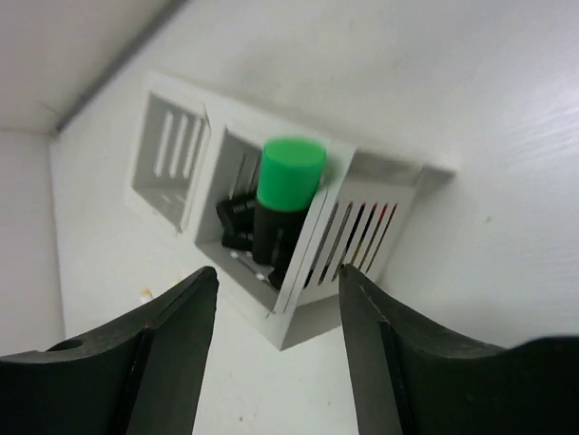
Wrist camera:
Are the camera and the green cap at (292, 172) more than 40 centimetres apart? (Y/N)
N
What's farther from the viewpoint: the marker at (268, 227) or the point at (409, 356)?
The marker at (268, 227)
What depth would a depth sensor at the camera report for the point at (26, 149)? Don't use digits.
Seventy-eight centimetres
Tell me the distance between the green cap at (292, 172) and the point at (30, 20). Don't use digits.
Fifty-two centimetres
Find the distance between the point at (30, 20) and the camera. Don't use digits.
Forty-nine centimetres
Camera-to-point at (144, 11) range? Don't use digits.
Fifty-one centimetres
